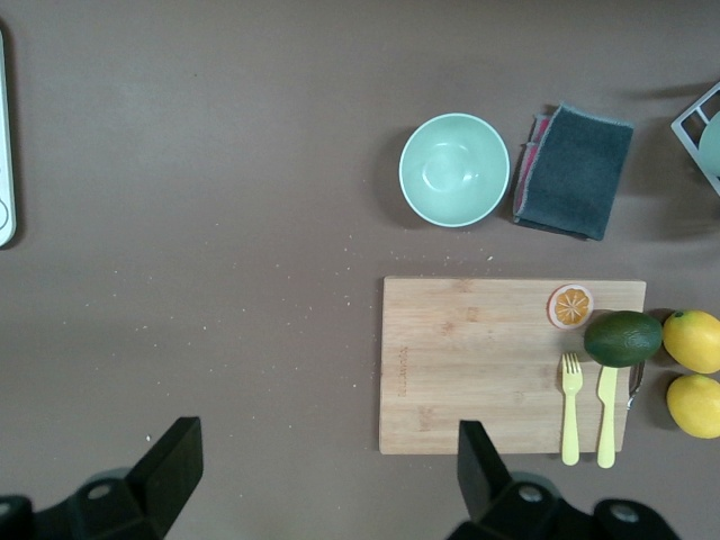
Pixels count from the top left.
Distance and direction, both horizontal and vertical, from the gripper's aim to the green bowl @ (453, 160) (inches)?
4.7 in right, 5.8 in up

Give the lateral move that would center the gripper on the wooden cutting board @ (474, 348). [inches]
6.0 in right

